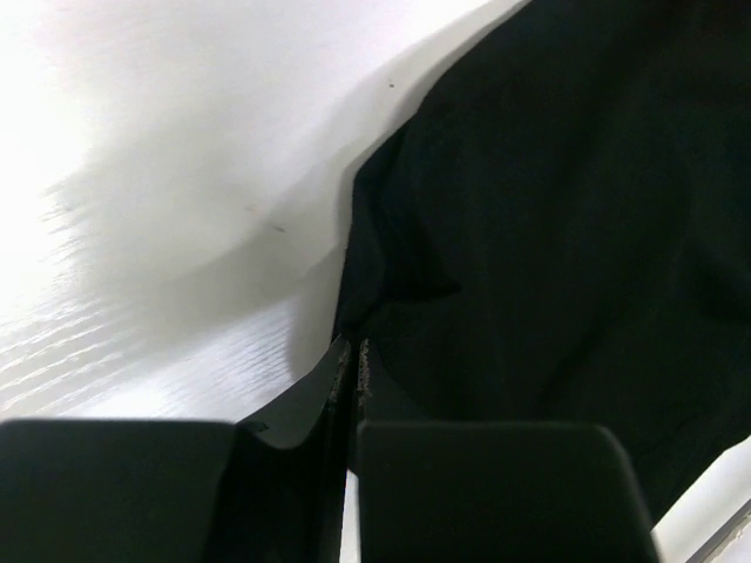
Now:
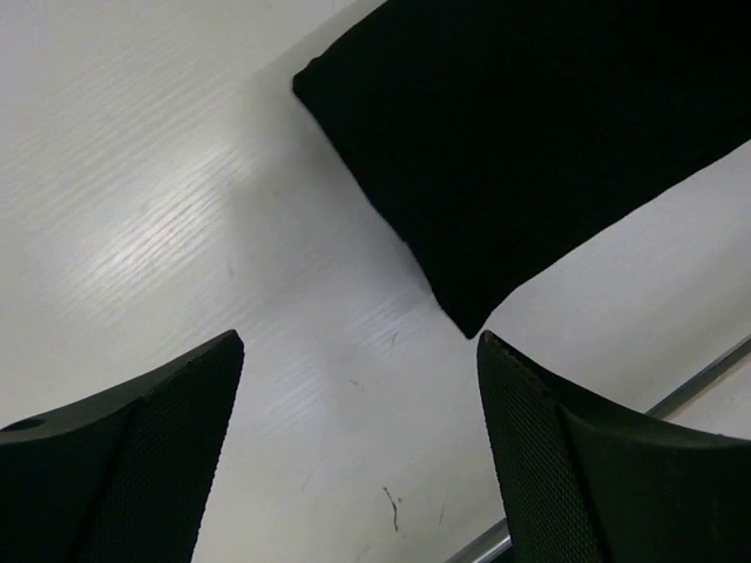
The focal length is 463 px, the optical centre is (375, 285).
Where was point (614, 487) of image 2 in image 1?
on the gripper
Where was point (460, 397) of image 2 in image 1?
out of view
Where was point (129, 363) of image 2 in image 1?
out of view
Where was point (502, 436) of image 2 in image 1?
on the gripper
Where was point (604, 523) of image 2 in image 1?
on the gripper
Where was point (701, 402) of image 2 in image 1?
out of view
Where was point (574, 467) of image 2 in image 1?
on the gripper
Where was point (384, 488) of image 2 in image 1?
out of view
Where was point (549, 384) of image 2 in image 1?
on the gripper
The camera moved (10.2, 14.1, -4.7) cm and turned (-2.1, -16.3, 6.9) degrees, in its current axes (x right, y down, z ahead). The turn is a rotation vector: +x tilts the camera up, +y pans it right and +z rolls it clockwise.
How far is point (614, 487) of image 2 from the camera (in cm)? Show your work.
In image 1: it moves with the camera, so can't triangulate
Estimated depth ≈ 6.2 cm
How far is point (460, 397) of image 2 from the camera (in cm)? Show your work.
In image 1: out of view, so can't triangulate
Estimated depth ≈ 30.9 cm
